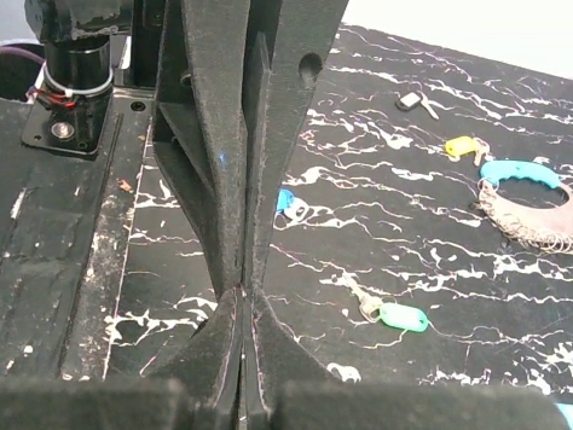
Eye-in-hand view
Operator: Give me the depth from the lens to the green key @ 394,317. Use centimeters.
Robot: 43 cm
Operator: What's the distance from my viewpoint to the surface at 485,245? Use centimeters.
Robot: 53 cm
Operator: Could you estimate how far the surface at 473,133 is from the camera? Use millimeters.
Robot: 651 mm
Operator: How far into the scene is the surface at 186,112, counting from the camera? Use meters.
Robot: 0.17 m
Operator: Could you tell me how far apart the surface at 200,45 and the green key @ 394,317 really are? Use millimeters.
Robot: 350 mm
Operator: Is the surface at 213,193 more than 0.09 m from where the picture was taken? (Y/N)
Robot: Y
